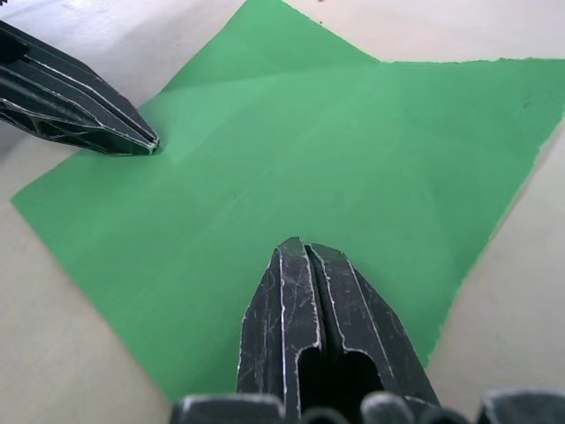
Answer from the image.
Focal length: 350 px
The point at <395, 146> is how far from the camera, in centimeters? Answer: Close to 12 cm.
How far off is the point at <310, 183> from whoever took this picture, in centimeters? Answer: It's 12 cm away.
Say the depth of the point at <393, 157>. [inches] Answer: The camera is 5 in from the point at <393, 157>.
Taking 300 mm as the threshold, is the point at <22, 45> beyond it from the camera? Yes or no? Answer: No.
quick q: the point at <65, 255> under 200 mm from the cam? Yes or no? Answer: Yes.
